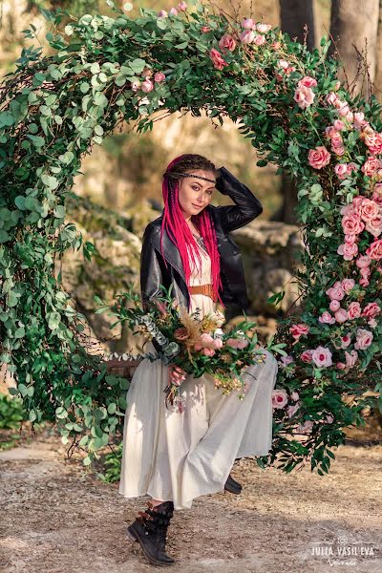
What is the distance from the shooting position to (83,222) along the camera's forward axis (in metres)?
9.42

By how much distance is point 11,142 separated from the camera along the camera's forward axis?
16.3ft

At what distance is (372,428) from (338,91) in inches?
136

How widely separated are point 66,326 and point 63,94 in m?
1.30

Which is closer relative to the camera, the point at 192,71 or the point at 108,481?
the point at 192,71

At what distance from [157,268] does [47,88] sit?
119 cm

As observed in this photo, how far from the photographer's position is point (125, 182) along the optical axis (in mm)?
16562

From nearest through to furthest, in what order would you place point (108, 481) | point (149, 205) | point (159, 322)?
point (159, 322) < point (108, 481) < point (149, 205)

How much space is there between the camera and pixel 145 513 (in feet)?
15.8

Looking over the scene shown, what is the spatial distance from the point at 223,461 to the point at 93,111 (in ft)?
6.52

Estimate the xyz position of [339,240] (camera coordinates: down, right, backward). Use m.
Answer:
(-0.25, 0.81, -4.89)

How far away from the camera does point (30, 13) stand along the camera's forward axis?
11.1 meters

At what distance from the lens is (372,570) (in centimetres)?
461

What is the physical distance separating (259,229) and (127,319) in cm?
703

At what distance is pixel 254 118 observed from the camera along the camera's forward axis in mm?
4961

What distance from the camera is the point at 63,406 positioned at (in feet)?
16.5

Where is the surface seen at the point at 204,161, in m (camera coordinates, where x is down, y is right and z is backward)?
(-0.68, 0.08, -4.91)

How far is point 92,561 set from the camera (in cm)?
487

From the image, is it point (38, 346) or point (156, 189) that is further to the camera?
point (156, 189)

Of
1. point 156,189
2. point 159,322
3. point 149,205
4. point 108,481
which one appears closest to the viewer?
point 159,322

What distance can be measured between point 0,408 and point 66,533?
260cm

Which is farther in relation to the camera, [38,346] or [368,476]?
[368,476]

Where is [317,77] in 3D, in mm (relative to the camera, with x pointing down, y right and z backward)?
(-1146, 695, -4953)
